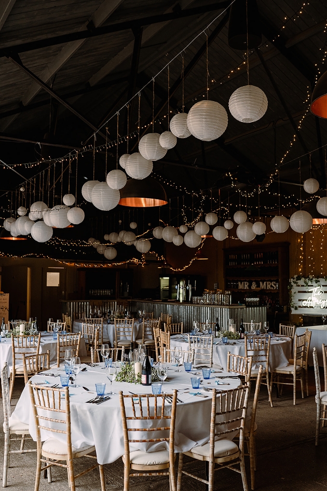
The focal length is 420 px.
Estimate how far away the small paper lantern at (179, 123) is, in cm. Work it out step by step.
Opposite edges: (181, 112), (181, 138)
True span ≈ 27.2 cm
Span in the image = 138 − 112 = 26 px
Distance = focal length × true span / span in the image = 420 × 27.2 / 26 = 439.4 cm
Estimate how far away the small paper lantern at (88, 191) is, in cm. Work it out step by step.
Opposite edges: (94, 180), (86, 201)
True span ≈ 31.9 cm
Span in the image = √((94 − 86)² + (201 − 180)²) = 22 px
Distance = focal length × true span / span in the image = 420 × 31.9 / 22 = 609.0 cm
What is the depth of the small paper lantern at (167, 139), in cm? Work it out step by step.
Opposite edges: (167, 131), (167, 149)
True span ≈ 21.5 cm
Span in the image = 149 − 131 = 18 px
Distance = focal length × true span / span in the image = 420 × 21.5 / 18 = 501.7 cm
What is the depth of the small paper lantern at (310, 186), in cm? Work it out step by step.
Opposite edges: (311, 177), (311, 194)
True span ≈ 29.0 cm
Span in the image = 194 − 177 = 17 px
Distance = focal length × true span / span in the image = 420 × 29.0 / 17 = 716.5 cm
